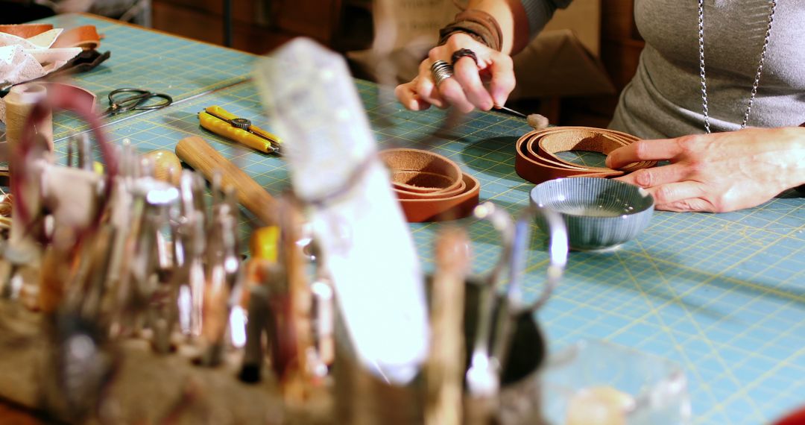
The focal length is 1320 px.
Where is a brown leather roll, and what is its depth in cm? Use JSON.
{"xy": [566, 140], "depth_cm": 141.9}
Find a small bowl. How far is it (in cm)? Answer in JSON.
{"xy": [595, 209], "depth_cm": 124.9}
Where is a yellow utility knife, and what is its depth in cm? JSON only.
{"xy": [238, 130], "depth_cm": 142.4}
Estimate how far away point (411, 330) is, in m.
0.913
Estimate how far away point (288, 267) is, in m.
0.920
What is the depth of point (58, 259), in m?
0.959
